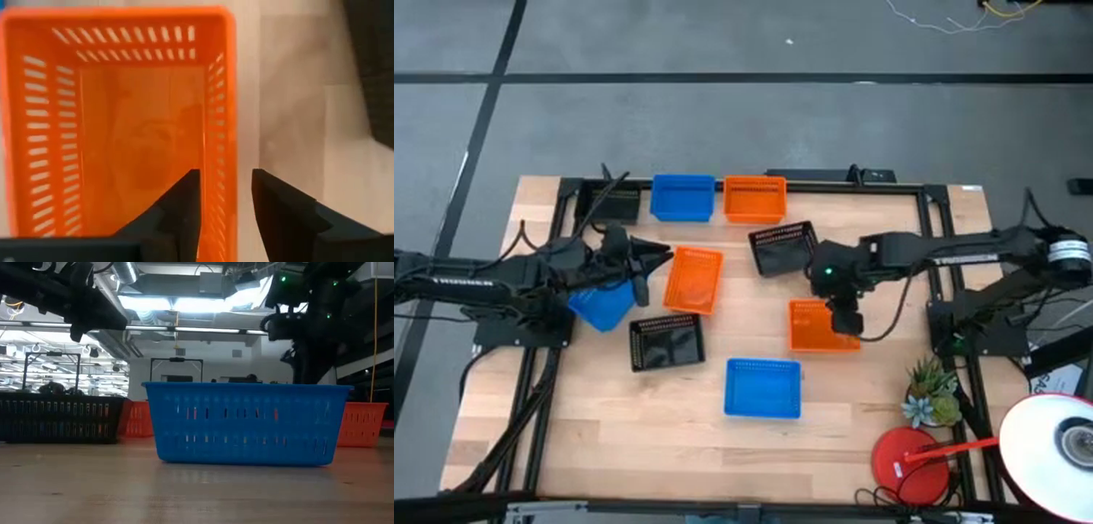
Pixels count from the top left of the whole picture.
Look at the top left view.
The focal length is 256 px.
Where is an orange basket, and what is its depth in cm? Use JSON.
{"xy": [110, 118], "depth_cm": 17.6}
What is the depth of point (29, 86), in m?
0.127
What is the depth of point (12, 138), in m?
0.114
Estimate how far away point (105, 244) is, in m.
0.034
